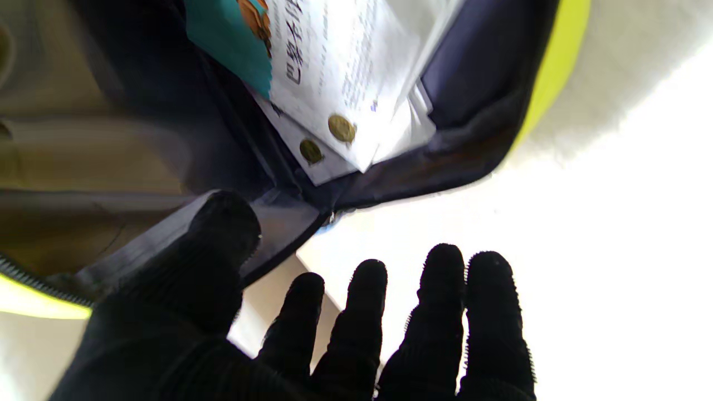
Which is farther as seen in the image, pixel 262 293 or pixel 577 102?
pixel 262 293

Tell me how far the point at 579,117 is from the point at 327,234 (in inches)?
12.61

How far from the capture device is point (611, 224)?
6.86 inches

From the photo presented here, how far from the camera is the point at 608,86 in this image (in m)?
0.15

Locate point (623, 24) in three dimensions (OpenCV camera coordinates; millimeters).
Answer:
(126, -82, 133)

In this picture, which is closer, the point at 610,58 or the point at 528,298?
the point at 610,58

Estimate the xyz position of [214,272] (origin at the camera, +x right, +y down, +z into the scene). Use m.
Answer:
(-0.029, 0.015, 0.069)

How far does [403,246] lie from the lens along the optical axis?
322 mm

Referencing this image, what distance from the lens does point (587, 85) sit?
0.15 metres

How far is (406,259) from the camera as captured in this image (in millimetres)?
330

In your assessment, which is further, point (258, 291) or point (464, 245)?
point (258, 291)

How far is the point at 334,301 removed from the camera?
53.2 cm

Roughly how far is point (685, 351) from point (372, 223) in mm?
247

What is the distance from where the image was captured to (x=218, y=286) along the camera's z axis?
0.222 ft

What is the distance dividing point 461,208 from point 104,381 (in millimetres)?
240

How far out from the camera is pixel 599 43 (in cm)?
14.2

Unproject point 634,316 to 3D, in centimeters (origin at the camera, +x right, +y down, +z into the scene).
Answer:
(18.6, 7.0, 19.0)

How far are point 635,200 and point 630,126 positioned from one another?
41 millimetres

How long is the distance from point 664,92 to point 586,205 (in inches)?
2.69

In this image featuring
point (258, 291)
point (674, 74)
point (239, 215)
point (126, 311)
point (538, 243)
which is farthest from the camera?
point (258, 291)

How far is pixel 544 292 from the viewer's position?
228mm

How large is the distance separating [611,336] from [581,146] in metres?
0.14

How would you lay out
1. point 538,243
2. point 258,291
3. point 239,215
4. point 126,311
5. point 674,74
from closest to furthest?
point 126,311
point 239,215
point 674,74
point 538,243
point 258,291
